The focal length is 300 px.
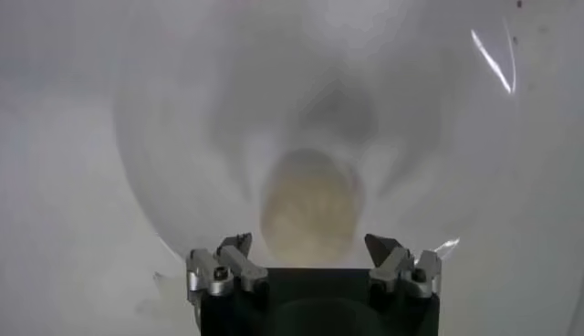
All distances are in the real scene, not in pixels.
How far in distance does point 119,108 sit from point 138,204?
0.077 meters

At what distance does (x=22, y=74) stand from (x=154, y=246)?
165mm

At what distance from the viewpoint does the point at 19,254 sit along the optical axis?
248 millimetres

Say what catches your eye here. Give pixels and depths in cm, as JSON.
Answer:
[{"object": "baozi", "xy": [309, 218], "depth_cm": 26.2}]

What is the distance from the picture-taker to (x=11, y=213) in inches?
9.55

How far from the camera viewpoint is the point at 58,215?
246 mm

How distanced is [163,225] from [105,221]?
4.8 cm

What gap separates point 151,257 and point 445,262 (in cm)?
26.5

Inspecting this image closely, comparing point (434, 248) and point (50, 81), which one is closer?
point (50, 81)

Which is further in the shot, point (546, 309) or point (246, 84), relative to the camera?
point (546, 309)

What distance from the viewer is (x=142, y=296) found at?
0.263 m

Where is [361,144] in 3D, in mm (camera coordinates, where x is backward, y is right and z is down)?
(-256, 56, -23)

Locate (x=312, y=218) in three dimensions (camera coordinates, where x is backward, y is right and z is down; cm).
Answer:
(-26.2, 1.5, 4.1)

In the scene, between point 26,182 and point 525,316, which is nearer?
point 26,182

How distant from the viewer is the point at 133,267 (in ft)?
0.846

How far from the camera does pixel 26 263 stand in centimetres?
25.0

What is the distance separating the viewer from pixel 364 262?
0.275 metres

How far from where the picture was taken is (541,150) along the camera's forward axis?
0.896ft
